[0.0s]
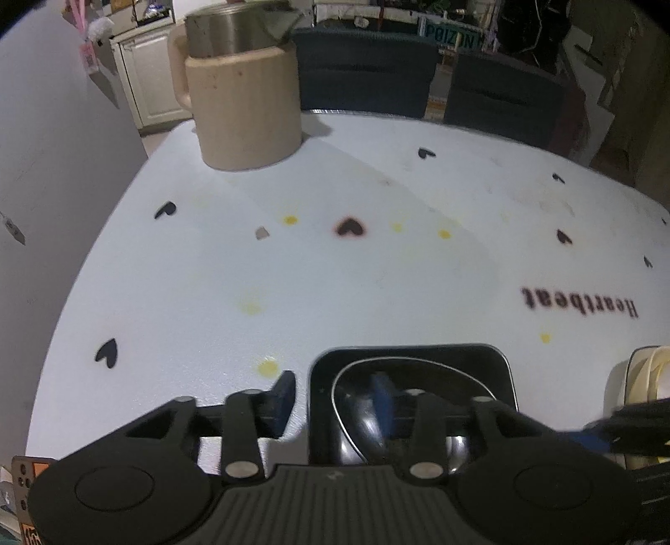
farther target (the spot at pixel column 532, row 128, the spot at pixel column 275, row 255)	spot at pixel column 532, row 128
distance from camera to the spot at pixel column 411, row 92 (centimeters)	65.8
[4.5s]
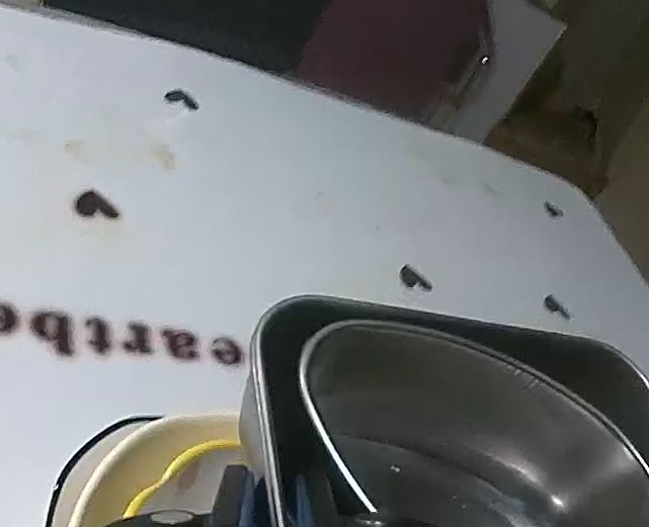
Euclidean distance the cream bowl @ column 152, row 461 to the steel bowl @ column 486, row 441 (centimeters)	11.2
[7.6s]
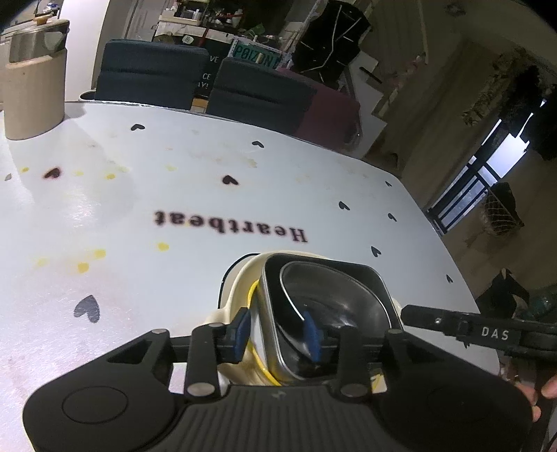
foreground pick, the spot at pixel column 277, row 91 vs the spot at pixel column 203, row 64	spot at pixel column 203, row 64
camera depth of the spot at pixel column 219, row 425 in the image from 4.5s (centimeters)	27.7
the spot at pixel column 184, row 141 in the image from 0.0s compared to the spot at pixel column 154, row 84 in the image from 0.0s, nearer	spot at pixel column 184, row 141 in the image from 0.0s
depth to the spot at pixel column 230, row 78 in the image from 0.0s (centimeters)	24.2
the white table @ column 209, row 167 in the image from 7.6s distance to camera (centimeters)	39.1
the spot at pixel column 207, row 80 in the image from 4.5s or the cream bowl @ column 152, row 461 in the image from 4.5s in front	cream bowl @ column 152, row 461 in the image from 4.5s
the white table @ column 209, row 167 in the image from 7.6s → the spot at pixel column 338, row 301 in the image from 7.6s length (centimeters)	30.1
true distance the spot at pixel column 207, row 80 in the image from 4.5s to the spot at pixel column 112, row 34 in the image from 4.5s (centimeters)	8.7
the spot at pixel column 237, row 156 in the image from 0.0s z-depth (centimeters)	32.8
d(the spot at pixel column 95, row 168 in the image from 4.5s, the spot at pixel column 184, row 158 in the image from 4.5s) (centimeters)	7.3
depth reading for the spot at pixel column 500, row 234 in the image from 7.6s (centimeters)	133.5
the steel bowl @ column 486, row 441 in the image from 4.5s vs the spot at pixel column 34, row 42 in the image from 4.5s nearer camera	steel bowl @ column 486, row 441 in the image from 4.5s
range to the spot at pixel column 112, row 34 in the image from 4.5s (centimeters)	58.1
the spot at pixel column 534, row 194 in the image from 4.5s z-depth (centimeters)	77.0
